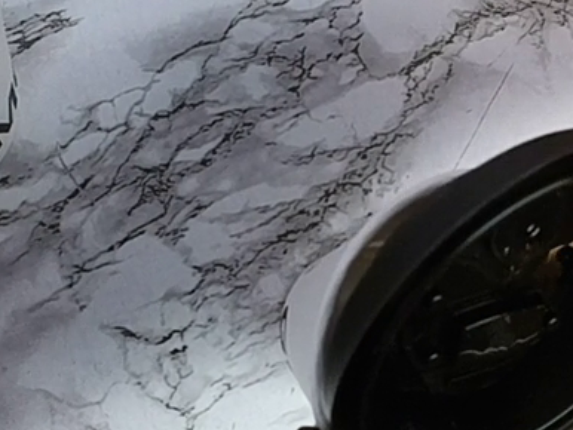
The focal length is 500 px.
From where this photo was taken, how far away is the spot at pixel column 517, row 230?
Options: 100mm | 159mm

100mm

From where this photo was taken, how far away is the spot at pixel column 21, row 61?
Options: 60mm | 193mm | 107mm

193mm

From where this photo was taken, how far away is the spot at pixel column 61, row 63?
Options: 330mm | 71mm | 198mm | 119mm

198mm

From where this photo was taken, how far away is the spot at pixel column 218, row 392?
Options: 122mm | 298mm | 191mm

191mm

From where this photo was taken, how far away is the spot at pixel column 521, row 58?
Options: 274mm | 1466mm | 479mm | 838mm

274mm

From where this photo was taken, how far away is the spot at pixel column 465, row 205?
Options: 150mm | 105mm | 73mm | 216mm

73mm

